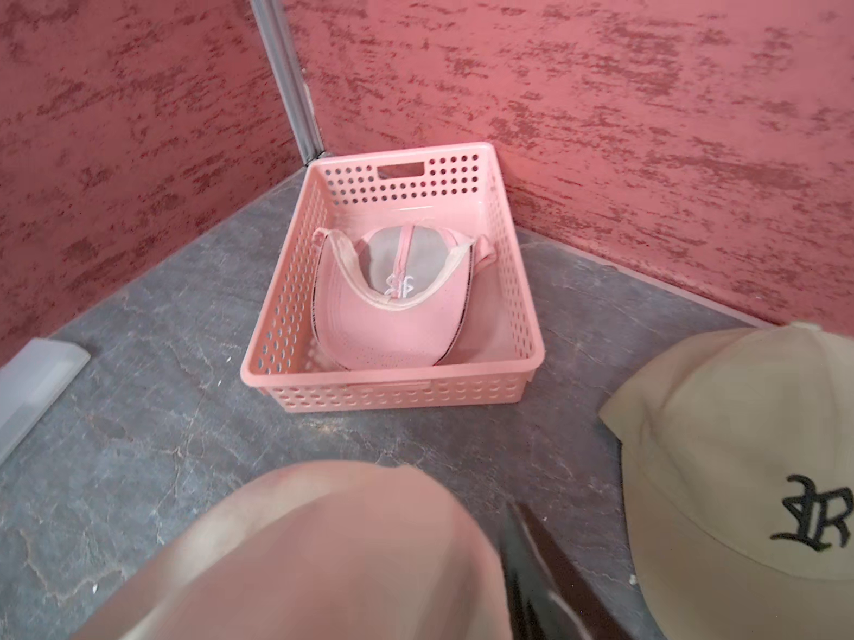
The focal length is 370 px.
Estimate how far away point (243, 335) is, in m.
0.446
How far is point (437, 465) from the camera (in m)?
0.327
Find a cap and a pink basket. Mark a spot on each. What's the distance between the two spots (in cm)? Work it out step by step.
Cap: pixel (393, 286), depth ~ 44.7 cm
Pink basket: pixel (440, 186), depth ~ 52.9 cm
Offset across the image ~ 15.5 cm
Depth offset = 52.9 - 44.7 = 8.2 cm
Distance = sqrt(offset across the image**2 + depth offset**2) = sqrt(15.5**2 + 8.2**2) = 17.5 cm
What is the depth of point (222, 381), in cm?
40.9
